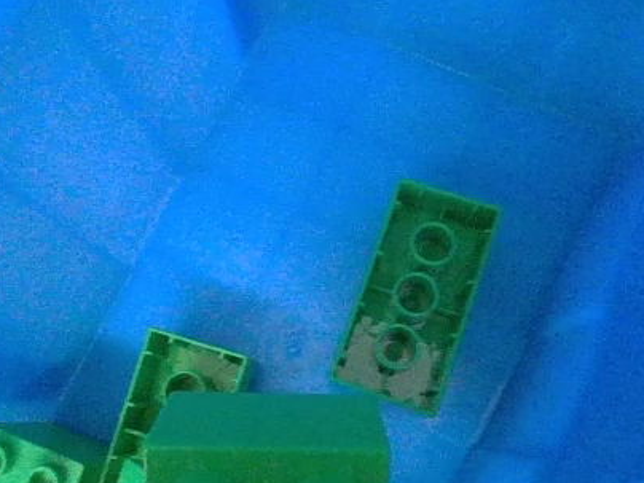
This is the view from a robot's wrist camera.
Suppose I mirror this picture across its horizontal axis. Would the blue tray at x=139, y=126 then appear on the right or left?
left

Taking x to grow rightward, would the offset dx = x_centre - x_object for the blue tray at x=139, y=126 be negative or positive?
positive

